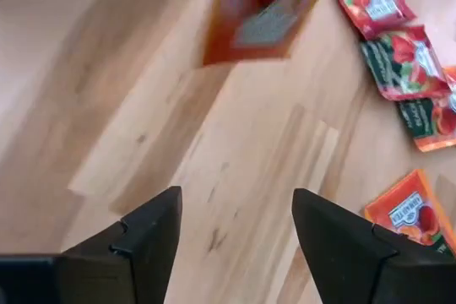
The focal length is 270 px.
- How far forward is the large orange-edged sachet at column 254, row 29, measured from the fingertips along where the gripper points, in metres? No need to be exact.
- 0.10 m
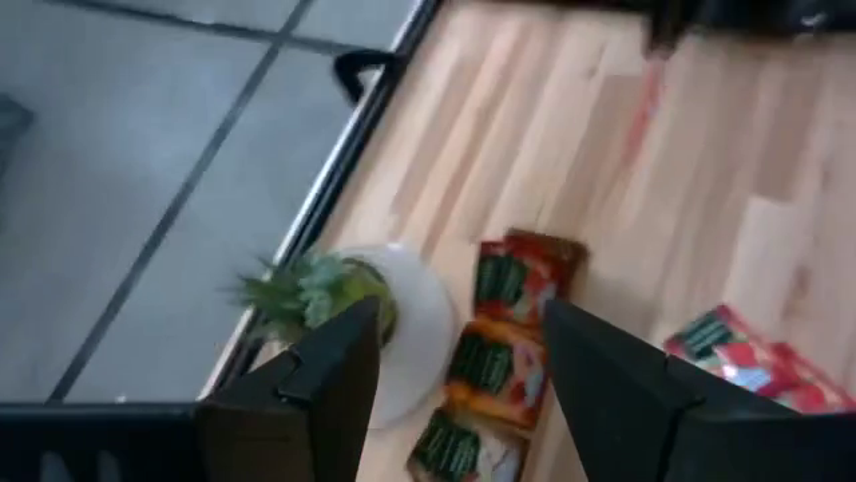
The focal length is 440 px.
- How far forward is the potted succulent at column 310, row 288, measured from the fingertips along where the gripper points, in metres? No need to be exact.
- 0.22 m
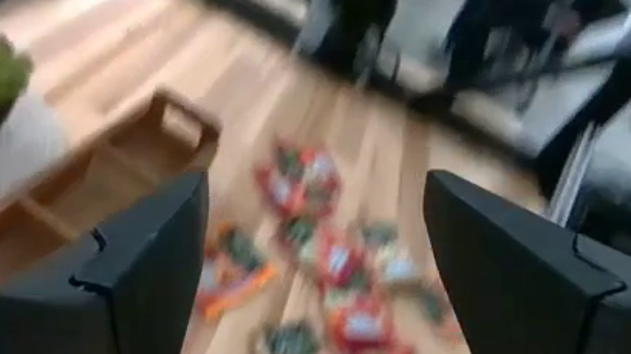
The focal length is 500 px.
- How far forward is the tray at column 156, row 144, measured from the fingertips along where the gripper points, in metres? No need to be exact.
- 0.32 m
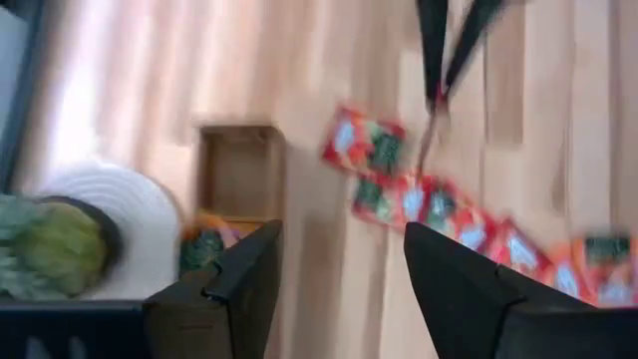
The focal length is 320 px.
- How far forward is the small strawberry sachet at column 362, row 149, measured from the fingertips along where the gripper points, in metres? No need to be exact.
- 0.22 m
